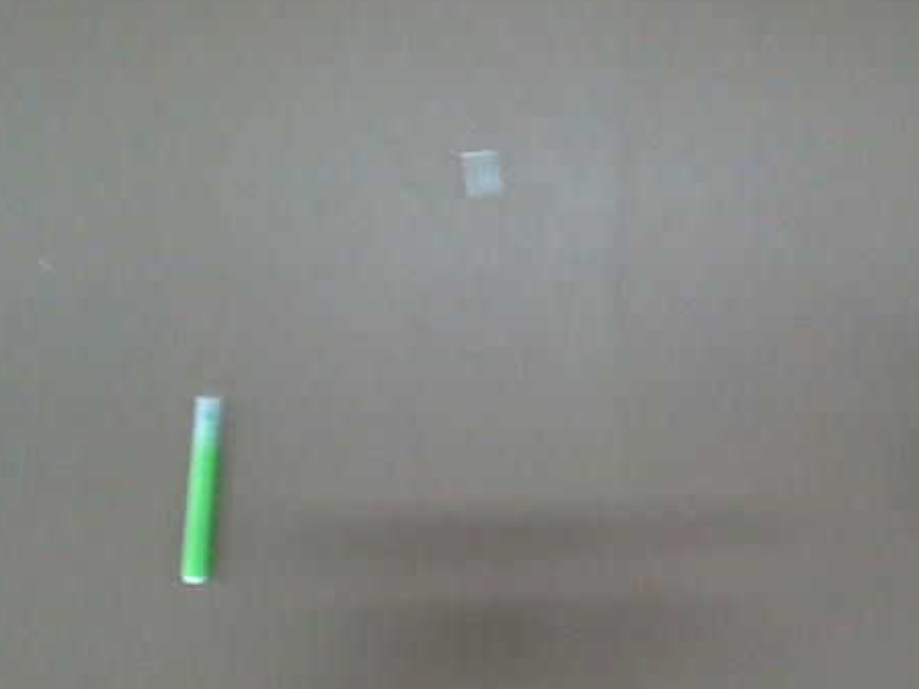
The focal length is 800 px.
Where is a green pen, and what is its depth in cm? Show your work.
Pixel: (202, 495)
Edge pixels: (195, 583), (207, 397)
Apparent span = sqrt((207 - 195)^2 + (583 - 397)^2) = 186 px
Real span ≈ 13.3 cm
Depth = focal length * real span / apparent span = 800 * 13.3 / 186 = 57.2 cm
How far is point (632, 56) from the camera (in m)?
0.540
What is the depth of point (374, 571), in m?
0.569
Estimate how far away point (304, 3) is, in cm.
52.9
